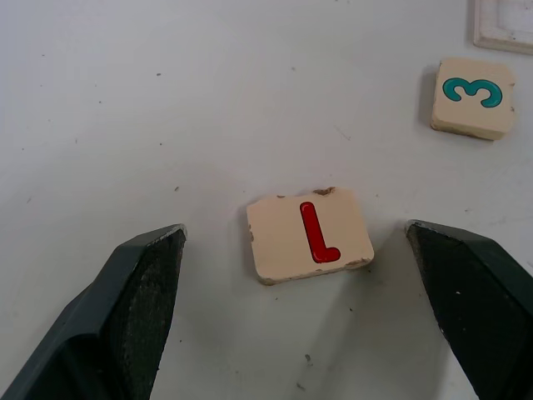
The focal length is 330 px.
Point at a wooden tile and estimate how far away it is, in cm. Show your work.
Position in the image: (310, 235)
Opposite edges: (251, 244), (363, 222)
Apparent span = √((363 − 251)² + (244 − 222)²) = 114 px
True span ≈ 3.5 cm
Depth = focal length × true span ÷ apparent span = 330 × 3.5 ÷ 114 = 10.1 cm
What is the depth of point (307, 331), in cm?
9.0
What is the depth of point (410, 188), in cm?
10.9
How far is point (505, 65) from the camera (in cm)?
12.9
